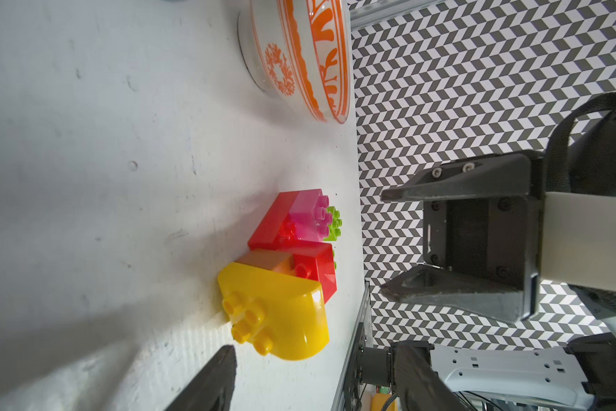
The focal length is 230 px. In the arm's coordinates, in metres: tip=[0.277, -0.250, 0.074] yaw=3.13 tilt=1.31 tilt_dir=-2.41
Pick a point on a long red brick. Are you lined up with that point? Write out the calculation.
Long red brick: at (271, 221)
Spot straight below the gripper: (193, 338)
Offset right in the picture ~ 0.051 m
Offset up in the picture ~ 0.066 m
Picture right, in the arm's axes = (cos(yaw), sin(yaw)) = (cos(3.13), sin(3.13)) = (-1.000, 0.012)
Picture up, in the arm's axes = (-sin(yaw), cos(yaw)) = (-0.012, -1.000)
Move = offset right * picture right + offset up * picture up = 0.051 * (-1.000, 0.012) + 0.066 * (-0.012, -1.000) = (-0.052, -0.065) m
Goal = tip + move = (0.277, -0.250) + (-0.052, -0.065) = (0.225, -0.315) m
Length of the move = sqrt((-0.052)**2 + (-0.065)**2) = 0.083 m
Lined up (within 0.02 m)? 0.083 >= 0.02, so no
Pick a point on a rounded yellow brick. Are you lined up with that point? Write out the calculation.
Rounded yellow brick: at (274, 312)
Spot straight below the gripper: (193, 338)
Offset right in the picture ~ 0.004 m
Offset up in the picture ~ 0.013 m
Picture right, in the arm's axes = (cos(yaw), sin(yaw)) = (cos(3.13), sin(3.13)) = (-1.000, 0.012)
Picture up, in the arm's axes = (-sin(yaw), cos(yaw)) = (-0.012, -1.000)
Move = offset right * picture right + offset up * picture up = 0.004 * (-1.000, 0.012) + 0.013 * (-0.012, -1.000) = (-0.004, -0.013) m
Goal = tip + move = (0.277, -0.250) + (-0.004, -0.013) = (0.273, -0.263) m
Length of the move = sqrt((-0.004)**2 + (-0.013)**2) = 0.014 m
Lined up (within 0.02 m)? 0.014 < 0.02, so yes
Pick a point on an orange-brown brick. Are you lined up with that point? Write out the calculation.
Orange-brown brick: at (267, 261)
Spot straight below the gripper: (193, 338)
Offset right in the picture ~ 0.024 m
Offset up in the picture ~ 0.036 m
Picture right, in the arm's axes = (cos(yaw), sin(yaw)) = (cos(3.13), sin(3.13)) = (-1.000, 0.012)
Picture up, in the arm's axes = (-sin(yaw), cos(yaw)) = (-0.012, -1.000)
Move = offset right * picture right + offset up * picture up = 0.024 * (-1.000, 0.012) + 0.036 * (-0.012, -1.000) = (-0.024, -0.036) m
Goal = tip + move = (0.277, -0.250) + (-0.024, -0.036) = (0.253, -0.286) m
Length of the move = sqrt((-0.024)**2 + (-0.036)**2) = 0.043 m
Lined up (within 0.02 m)? 0.043 >= 0.02, so no
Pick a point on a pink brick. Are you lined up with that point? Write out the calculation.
Pink brick: at (310, 215)
Spot straight below the gripper: (193, 338)
Offset right in the picture ~ 0.059 m
Offset up in the picture ~ 0.070 m
Picture right, in the arm's axes = (cos(yaw), sin(yaw)) = (cos(3.13), sin(3.13)) = (-1.000, 0.012)
Picture up, in the arm's axes = (-sin(yaw), cos(yaw)) = (-0.012, -1.000)
Move = offset right * picture right + offset up * picture up = 0.059 * (-1.000, 0.012) + 0.070 * (-0.012, -1.000) = (-0.060, -0.069) m
Goal = tip + move = (0.277, -0.250) + (-0.060, -0.069) = (0.217, -0.319) m
Length of the move = sqrt((-0.060)**2 + (-0.069)**2) = 0.091 m
Lined up (within 0.02 m)? 0.091 >= 0.02, so no
